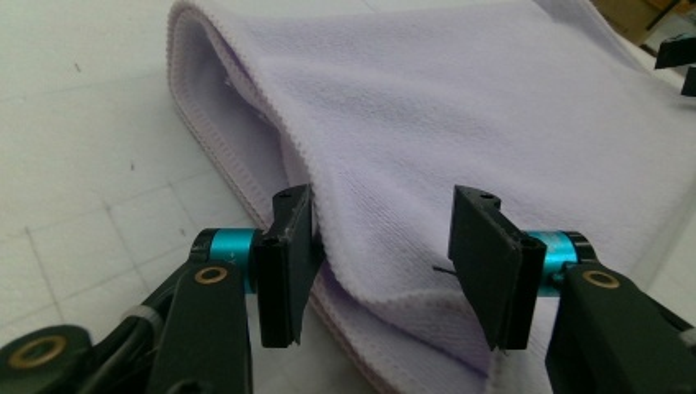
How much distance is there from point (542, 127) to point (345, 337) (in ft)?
0.61

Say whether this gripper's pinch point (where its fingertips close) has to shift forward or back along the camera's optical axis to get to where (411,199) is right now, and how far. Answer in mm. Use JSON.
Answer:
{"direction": "forward", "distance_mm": 23}

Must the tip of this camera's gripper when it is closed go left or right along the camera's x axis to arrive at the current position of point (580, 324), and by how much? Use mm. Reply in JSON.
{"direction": "right", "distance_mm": 31}

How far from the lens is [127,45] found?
15.9cm

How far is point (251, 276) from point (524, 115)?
0.648 ft

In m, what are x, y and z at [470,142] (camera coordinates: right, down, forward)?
(0.061, -0.028, 0.179)

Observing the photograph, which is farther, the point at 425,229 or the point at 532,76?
the point at 532,76

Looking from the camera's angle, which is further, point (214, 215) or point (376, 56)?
point (376, 56)

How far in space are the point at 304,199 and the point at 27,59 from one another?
5.34 inches

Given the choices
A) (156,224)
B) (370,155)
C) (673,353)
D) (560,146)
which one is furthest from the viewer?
(560,146)

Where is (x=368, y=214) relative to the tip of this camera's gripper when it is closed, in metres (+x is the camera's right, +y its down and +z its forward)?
(-0.003, -0.002, 0.008)

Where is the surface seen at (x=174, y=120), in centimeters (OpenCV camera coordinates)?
(-6.7, -3.0, 13.8)

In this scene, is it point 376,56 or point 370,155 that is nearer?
point 370,155

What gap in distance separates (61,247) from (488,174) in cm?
16.6

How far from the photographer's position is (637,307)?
61 mm

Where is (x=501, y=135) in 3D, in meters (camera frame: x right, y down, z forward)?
(0.083, -0.033, 0.192)

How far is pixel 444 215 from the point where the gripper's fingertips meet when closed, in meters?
0.04

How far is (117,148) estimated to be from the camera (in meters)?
0.13

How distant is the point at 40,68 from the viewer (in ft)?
0.45

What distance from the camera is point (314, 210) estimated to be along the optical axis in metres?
0.10

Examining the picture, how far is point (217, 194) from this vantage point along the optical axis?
0.412 ft

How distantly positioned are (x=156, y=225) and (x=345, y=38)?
12.8 cm

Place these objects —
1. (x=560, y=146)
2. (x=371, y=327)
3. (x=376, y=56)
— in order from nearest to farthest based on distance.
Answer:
(x=371, y=327), (x=376, y=56), (x=560, y=146)

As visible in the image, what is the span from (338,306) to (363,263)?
17mm

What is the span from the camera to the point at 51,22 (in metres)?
0.15

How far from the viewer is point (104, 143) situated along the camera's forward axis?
126 millimetres

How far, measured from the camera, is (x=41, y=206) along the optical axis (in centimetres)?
10.6
